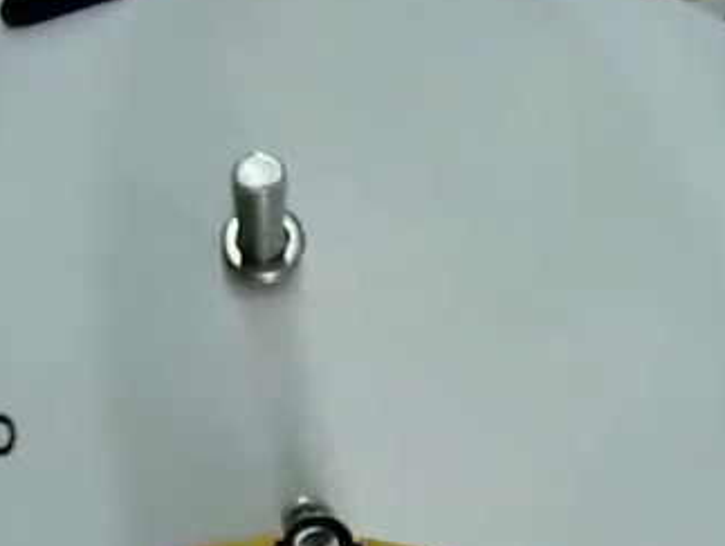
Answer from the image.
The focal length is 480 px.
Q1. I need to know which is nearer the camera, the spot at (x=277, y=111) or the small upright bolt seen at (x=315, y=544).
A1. small upright bolt seen at (x=315, y=544)

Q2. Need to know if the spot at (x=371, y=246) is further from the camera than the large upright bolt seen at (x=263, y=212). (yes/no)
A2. yes

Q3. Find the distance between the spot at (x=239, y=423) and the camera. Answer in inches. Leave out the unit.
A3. 7.1

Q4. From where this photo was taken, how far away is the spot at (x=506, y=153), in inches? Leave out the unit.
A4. 10.6

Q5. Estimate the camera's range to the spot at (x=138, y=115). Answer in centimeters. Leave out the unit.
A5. 23.9

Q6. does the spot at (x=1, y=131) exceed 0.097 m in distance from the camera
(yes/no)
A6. yes

